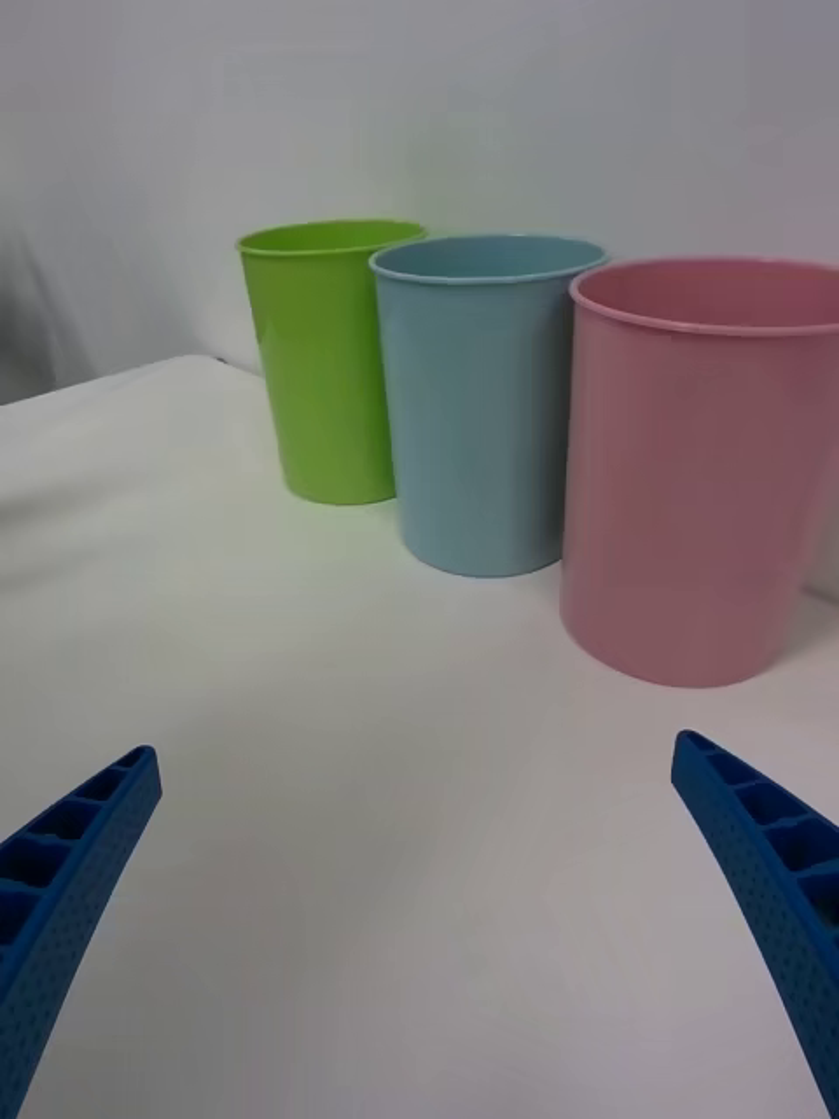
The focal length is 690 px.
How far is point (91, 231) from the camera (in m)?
1.125
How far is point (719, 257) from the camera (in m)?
0.412
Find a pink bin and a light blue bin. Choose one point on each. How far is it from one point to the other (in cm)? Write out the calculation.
Pink bin: pixel (703, 457), depth ≈ 33.9 cm
Light blue bin: pixel (476, 359), depth ≈ 43.1 cm
Offset in the image plane ≈ 12.9 cm
Depth offset = 43.1 − 33.9 = 9.2 cm
Distance = √(offset in the image plane² + depth offset²) = √(12.9² + 9.2²) = 15.8 cm
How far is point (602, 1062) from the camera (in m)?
0.263
